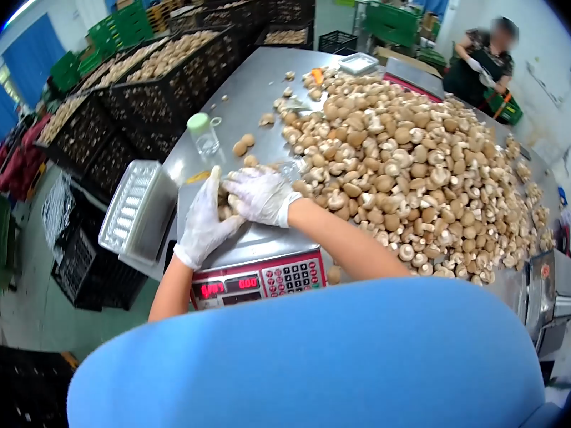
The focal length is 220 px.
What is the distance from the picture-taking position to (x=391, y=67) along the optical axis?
2.526 feet

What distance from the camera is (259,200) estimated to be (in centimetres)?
37.4

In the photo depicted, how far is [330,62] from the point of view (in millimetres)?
867

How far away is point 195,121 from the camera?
1.775 feet

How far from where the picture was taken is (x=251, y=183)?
0.388 m

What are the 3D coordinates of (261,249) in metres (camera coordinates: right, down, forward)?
(-0.048, 0.070, 0.429)

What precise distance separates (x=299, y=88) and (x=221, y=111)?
33.0 centimetres

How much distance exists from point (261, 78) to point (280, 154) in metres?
0.459

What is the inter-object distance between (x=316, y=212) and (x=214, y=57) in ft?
2.967

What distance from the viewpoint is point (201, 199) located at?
388 mm

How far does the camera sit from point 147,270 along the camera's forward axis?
511 millimetres

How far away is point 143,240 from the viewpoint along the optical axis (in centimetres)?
45.2

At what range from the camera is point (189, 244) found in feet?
1.158

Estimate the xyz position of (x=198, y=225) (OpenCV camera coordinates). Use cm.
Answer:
(-15.4, 2.1, 36.9)

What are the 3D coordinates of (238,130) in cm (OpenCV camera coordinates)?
(-16.2, -28.8, 71.1)

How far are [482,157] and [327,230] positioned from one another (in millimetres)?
465

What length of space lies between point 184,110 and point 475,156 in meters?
1.024

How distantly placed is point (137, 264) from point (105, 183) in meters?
0.826
